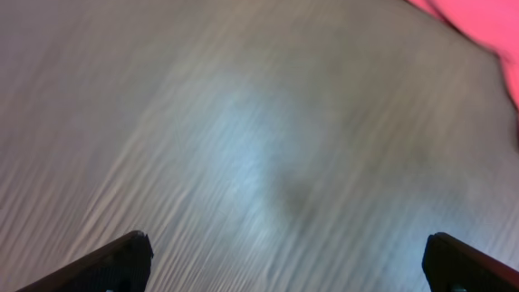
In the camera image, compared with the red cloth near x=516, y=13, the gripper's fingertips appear lower.
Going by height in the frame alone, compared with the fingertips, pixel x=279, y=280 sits lower.
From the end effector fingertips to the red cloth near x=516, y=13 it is 285 millimetres.
